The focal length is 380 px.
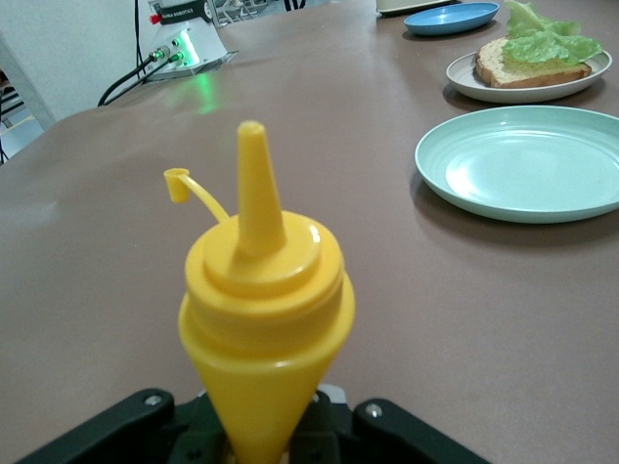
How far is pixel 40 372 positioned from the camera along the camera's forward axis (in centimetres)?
28.5

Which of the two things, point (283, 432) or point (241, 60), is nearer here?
point (283, 432)

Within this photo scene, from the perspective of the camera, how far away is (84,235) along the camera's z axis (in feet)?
1.417

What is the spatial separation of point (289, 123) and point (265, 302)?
1.709 feet

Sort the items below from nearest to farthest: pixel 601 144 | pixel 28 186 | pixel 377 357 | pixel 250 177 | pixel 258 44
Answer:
pixel 250 177, pixel 377 357, pixel 601 144, pixel 28 186, pixel 258 44

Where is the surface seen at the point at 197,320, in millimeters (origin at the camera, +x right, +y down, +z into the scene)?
(-27, 21, 91)

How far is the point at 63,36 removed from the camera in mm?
1005

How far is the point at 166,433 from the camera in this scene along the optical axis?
0.335 ft

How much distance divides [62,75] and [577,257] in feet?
3.925

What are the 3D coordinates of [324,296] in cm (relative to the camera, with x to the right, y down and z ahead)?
(0.3, 1.5, 8.8)

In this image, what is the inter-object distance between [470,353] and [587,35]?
2.198ft

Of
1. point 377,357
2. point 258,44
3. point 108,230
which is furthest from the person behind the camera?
point 258,44

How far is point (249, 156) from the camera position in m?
0.081

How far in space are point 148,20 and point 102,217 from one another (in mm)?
806

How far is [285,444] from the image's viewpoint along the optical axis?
10.4 cm

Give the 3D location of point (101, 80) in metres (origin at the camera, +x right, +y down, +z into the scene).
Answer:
(-0.620, -0.452, 1.122)

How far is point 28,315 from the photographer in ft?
1.121

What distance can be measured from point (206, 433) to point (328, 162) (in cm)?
38.6

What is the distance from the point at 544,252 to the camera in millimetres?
278

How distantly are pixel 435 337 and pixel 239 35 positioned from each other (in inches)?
51.97

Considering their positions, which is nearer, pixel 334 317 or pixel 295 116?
pixel 334 317

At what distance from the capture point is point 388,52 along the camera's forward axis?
778mm

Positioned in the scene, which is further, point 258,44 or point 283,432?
point 258,44
